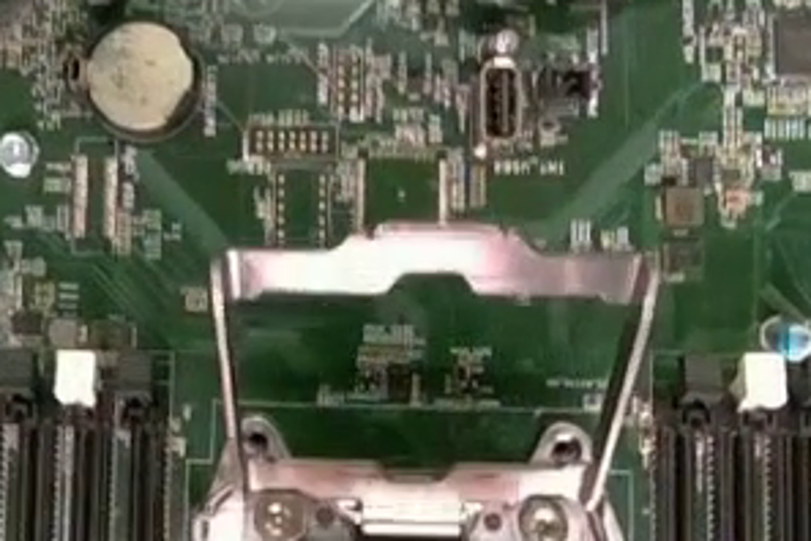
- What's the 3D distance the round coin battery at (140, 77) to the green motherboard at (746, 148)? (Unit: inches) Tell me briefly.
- Roughly 4.4 in.
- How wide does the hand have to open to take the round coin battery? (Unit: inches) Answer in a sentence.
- It's about 0.9 in across.
